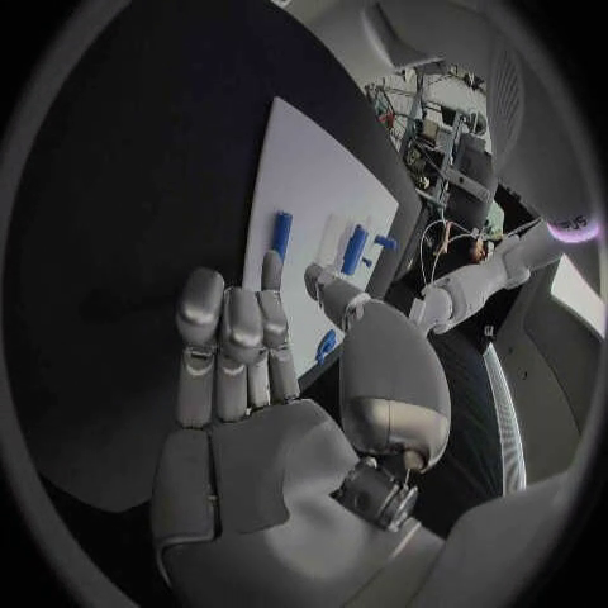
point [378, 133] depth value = 18.8 cm
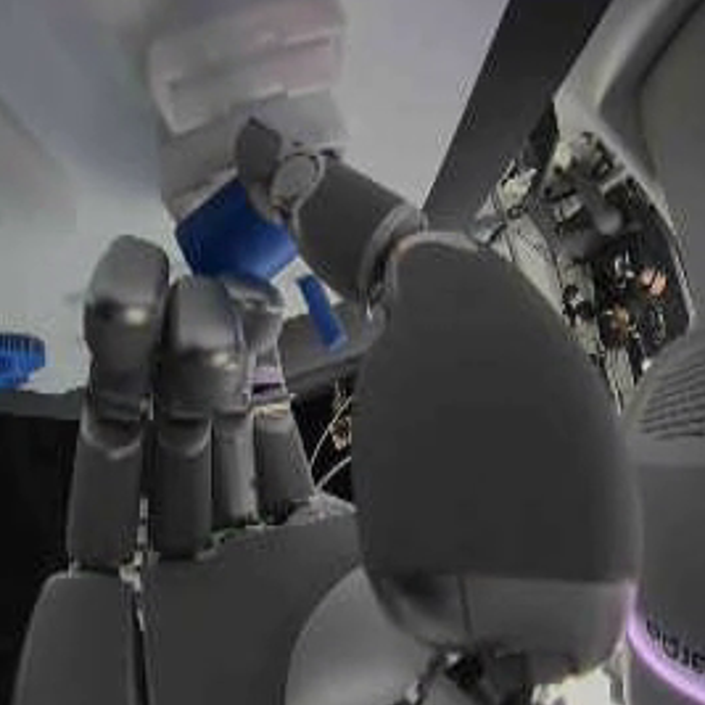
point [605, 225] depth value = 192.5 cm
